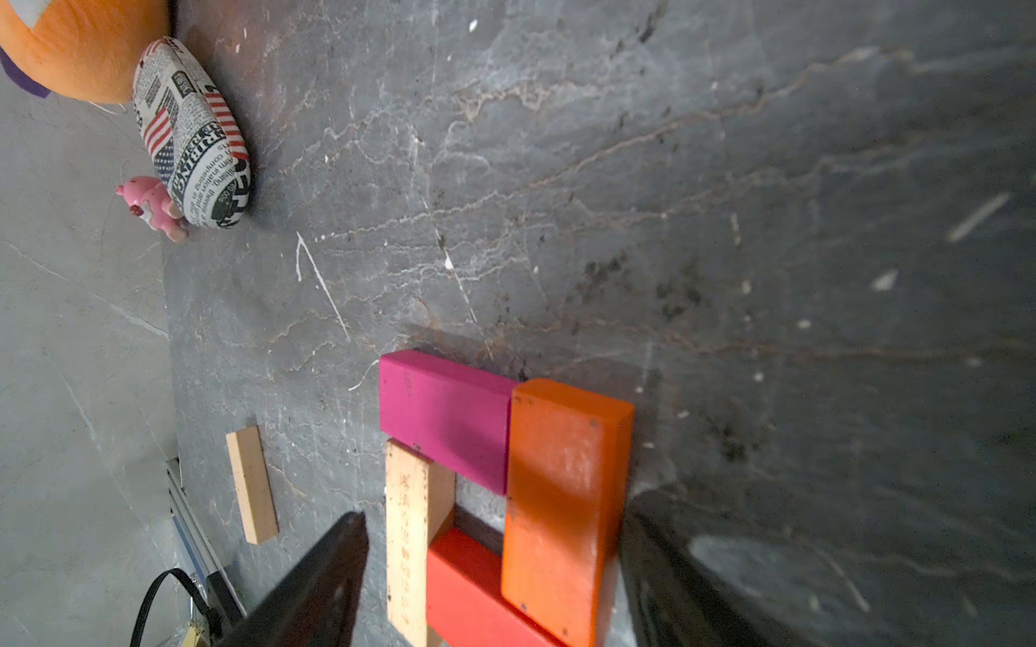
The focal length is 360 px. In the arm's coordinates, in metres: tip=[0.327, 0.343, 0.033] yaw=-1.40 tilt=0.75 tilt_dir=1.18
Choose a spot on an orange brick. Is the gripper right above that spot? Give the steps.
Orange brick: pixel (570, 425)
Spot straight below the gripper: (517, 517)
Offset right in the picture ≈ 0.015 m
Offset up in the picture ≈ 0.029 m
Picture right, in the arm's axes = (cos(yaw), sin(yaw)) = (cos(-1.40), sin(-1.40)) = (0.170, -0.985)
Picture up, in the arm's axes = (-sin(yaw), cos(yaw)) = (0.985, 0.170)
Move = offset right × picture right + offset up × picture up = 0.015 × (0.170, -0.985) + 0.029 × (0.985, 0.170) = (0.031, -0.010) m
New position = tip + move = (0.327, 0.343) + (0.031, -0.010) = (0.358, 0.333) m
Distance to move = √(0.031² + (-0.010)²) = 0.033 m
Lined up (within 0.02 m)? 0.033 ≥ 0.02, so no
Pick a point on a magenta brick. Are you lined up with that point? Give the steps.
Magenta brick: pixel (444, 400)
Spot straight below the gripper: (517, 517)
Offset right in the picture ≈ -0.028 m
Offset up in the picture ≈ 0.026 m
Picture right, in the arm's axes = (cos(yaw), sin(yaw)) = (cos(-1.40), sin(-1.40)) = (0.170, -0.985)
Picture up, in the arm's axes = (-sin(yaw), cos(yaw)) = (0.985, 0.170)
Move = offset right × picture right + offset up × picture up = -0.028 × (0.170, -0.985) + 0.026 × (0.985, 0.170) = (0.021, 0.032) m
New position = tip + move = (0.327, 0.343) + (0.021, 0.032) = (0.348, 0.375) m
Distance to move = √(0.021² + 0.032²) = 0.038 m
Lined up (within 0.02 m)? 0.038 ≥ 0.02, so no
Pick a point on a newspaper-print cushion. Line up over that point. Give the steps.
Newspaper-print cushion: pixel (185, 119)
Spot straight below the gripper: (517, 517)
Offset right in the picture ≈ -0.233 m
Offset up in the picture ≈ 0.152 m
Picture right, in the arm's axes = (cos(yaw), sin(yaw)) = (cos(-1.40), sin(-1.40)) = (0.170, -0.985)
Picture up, in the arm's axes = (-sin(yaw), cos(yaw)) = (0.985, 0.170)
Move = offset right × picture right + offset up × picture up = -0.233 × (0.170, -0.985) + 0.152 × (0.985, 0.170) = (0.110, 0.255) m
New position = tip + move = (0.327, 0.343) + (0.110, 0.255) = (0.437, 0.598) m
Distance to move = √(0.110² + 0.255²) = 0.278 m
Already lined up (within 0.02 m)? 0.278 ≥ 0.02, so no
